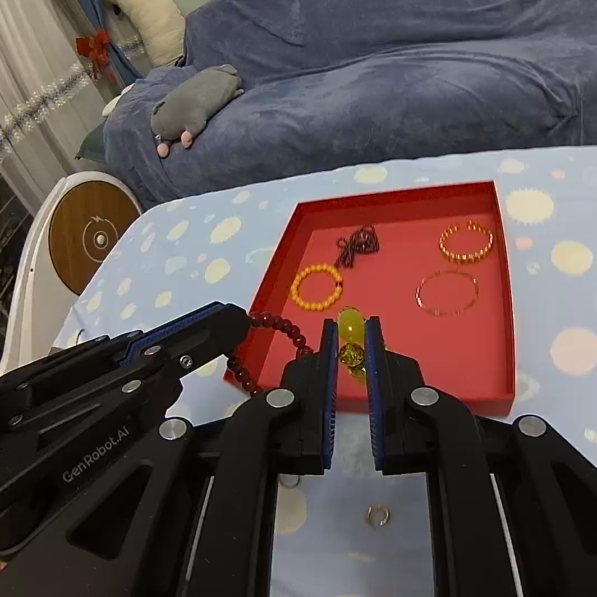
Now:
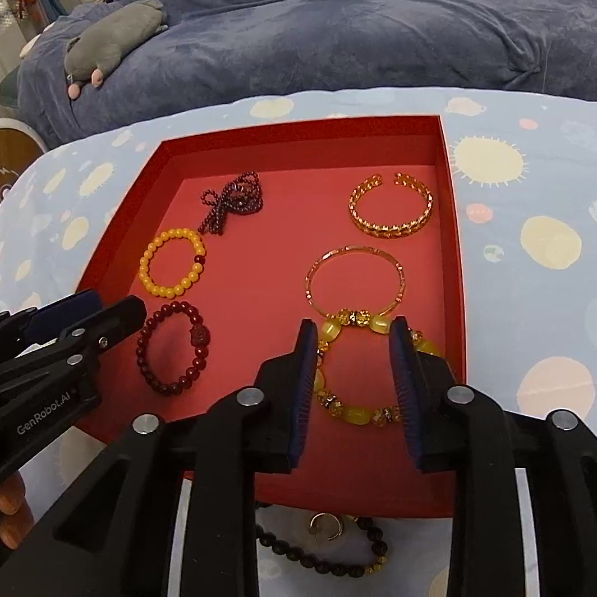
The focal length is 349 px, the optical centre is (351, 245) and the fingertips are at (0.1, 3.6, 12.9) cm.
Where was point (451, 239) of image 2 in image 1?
[503, 260]
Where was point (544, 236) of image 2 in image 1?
[567, 254]
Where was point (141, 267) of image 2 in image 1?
[292, 292]
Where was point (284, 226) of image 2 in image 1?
[396, 260]
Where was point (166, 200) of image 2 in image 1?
[303, 245]
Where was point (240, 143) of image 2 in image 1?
[356, 205]
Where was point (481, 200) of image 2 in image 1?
[524, 234]
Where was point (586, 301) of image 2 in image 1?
[596, 293]
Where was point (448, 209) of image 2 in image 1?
[501, 244]
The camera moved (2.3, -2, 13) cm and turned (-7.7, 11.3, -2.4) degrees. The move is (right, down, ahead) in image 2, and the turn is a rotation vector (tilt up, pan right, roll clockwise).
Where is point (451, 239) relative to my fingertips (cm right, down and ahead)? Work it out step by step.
Same point in image 1: (503, 260)
Lens distortion: too large to triangulate
Depth by eye ~ 17.7 cm
Right of the camera = (x - centre x) * depth / focal length = (451 - 351) * 17.7 / 349 = 5.1 cm
Down from the camera = (y - centre y) * depth / focal length = (239 - 245) * 17.7 / 349 = -0.3 cm
Offset = (right, down, depth) - fingertips = (5.1, -0.3, 17.7) - (0.1, 3.6, 12.9) = (5.0, -3.9, 4.8) cm
Would closing now pinch that exact spot? no
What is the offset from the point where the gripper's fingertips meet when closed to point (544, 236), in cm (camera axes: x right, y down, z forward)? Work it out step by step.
Same point in image 1: (567, 254)
Lens distortion: too large to triangulate
Depth by eye ~ 21.5 cm
Right of the camera ~ 13.3 cm
Down from the camera ~ -0.6 cm
Offset = (right, down, depth) - fingertips = (13.3, -0.6, 21.5) - (0.1, 3.6, 12.9) = (13.2, -4.2, 8.6) cm
Would closing now pinch that exact spot? no
